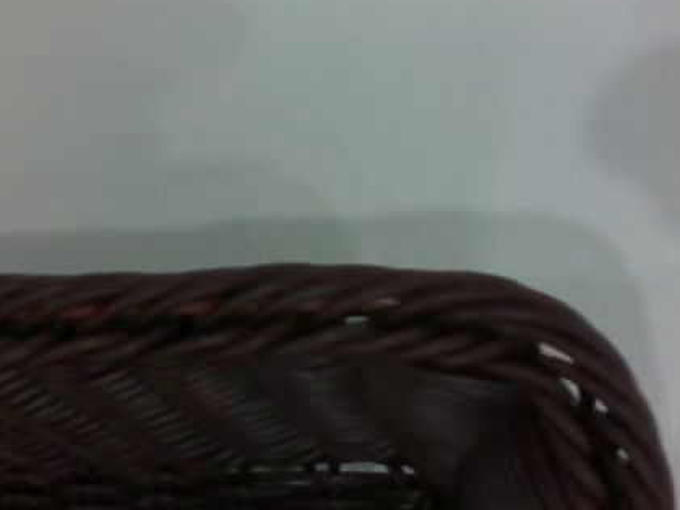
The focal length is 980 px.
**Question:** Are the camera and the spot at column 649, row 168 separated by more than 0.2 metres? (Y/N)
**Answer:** Y

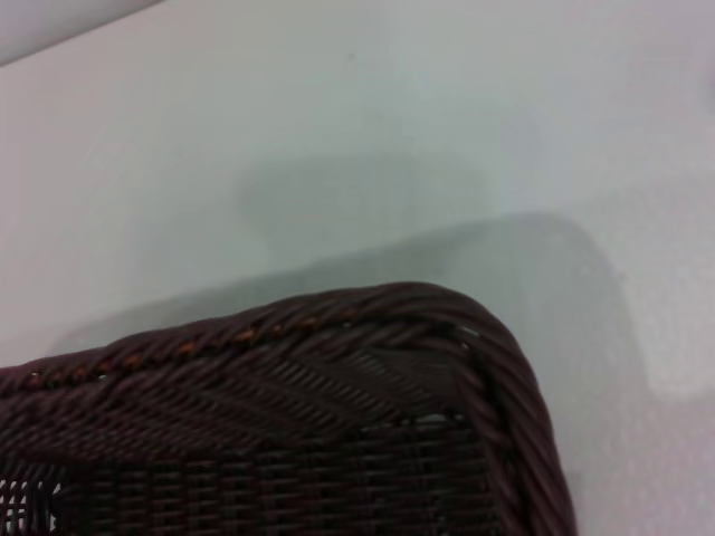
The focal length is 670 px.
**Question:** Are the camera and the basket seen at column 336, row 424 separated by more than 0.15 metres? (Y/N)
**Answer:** Y

